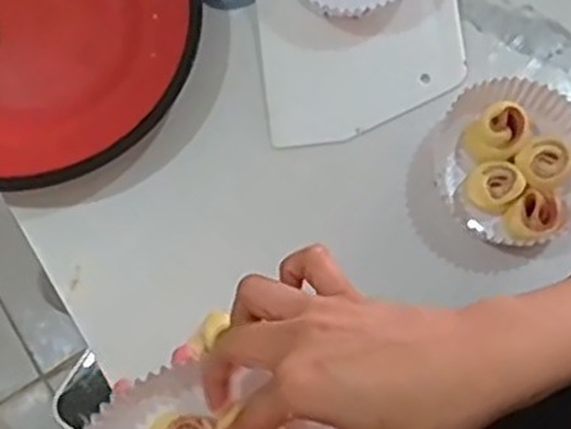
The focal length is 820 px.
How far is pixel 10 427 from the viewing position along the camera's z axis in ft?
4.206

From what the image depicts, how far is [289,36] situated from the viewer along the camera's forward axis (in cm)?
51.5

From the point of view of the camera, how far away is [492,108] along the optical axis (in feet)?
1.599

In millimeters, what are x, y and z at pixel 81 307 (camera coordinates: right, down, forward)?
(-121, 55, 491)

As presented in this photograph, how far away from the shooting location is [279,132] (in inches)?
19.87

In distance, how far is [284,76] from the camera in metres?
0.512

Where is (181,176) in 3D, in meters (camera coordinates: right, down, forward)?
(-0.065, -0.024, 0.512)

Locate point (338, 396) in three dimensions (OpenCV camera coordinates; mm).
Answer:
(20, 69, 312)

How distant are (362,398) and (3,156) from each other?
0.281m

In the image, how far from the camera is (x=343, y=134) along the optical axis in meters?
0.507

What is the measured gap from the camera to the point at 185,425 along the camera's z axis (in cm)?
37.9

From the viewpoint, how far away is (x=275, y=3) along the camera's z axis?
0.517 metres

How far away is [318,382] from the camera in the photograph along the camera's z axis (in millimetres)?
313

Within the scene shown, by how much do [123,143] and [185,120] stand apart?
0.167 ft

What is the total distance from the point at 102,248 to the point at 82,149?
0.061 meters
